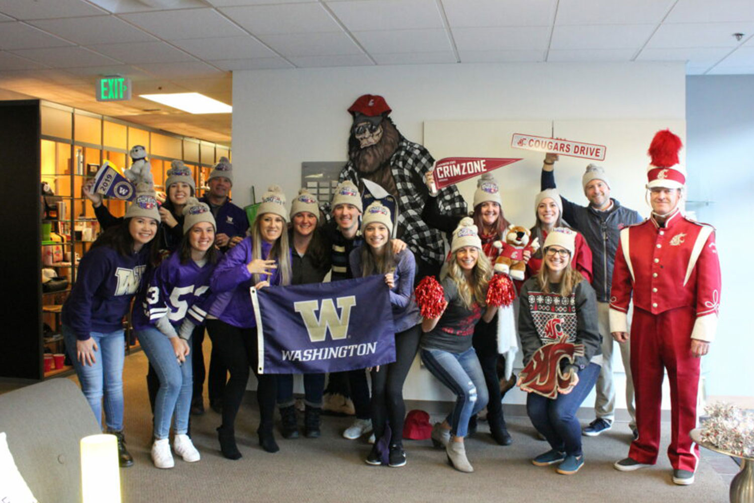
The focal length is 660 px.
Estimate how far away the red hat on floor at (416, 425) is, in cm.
424.2
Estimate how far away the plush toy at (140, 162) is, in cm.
466.8
